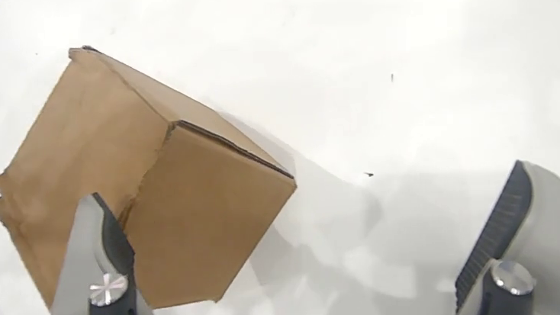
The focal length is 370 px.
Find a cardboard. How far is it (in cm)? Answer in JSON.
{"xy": [191, 189], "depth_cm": 13.4}
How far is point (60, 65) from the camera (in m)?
0.322
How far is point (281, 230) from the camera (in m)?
0.181
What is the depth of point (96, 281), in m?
0.083
